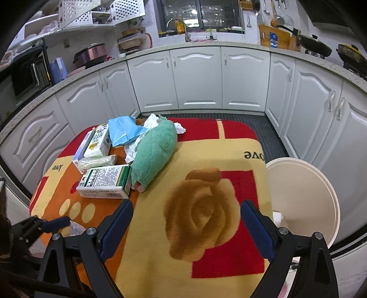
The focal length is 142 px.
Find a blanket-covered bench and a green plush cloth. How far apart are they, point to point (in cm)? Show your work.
Blanket-covered bench: at (229, 147), depth ≈ 25.8 cm
Green plush cloth: at (156, 151), depth ≈ 21.3 cm
Offset in the image plane ≈ 12.9 cm
Depth offset = 25.8 - 21.3 = 4.5 cm
Straight-line distance = sqrt(offset in the image plane^2 + depth offset^2) = sqrt(12.9^2 + 4.5^2) = 13.7 cm
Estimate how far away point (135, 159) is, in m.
0.204
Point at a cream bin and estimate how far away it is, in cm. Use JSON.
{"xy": [305, 190], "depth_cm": 30.2}
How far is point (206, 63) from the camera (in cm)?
103.0
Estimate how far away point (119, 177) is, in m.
0.201
